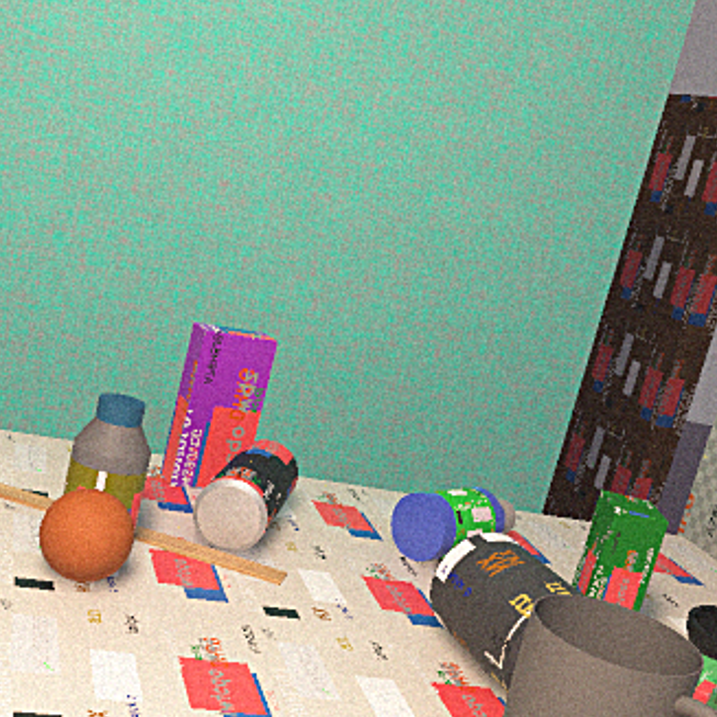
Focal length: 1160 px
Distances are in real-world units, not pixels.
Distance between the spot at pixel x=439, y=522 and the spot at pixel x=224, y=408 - 194 millimeters
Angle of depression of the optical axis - 10 deg
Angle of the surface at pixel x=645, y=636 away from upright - 0 deg
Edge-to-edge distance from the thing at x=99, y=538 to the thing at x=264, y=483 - 86 millimeters
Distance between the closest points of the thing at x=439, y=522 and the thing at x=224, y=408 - 128 millimeters
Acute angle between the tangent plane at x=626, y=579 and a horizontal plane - 90 deg
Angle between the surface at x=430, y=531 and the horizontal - 90 deg
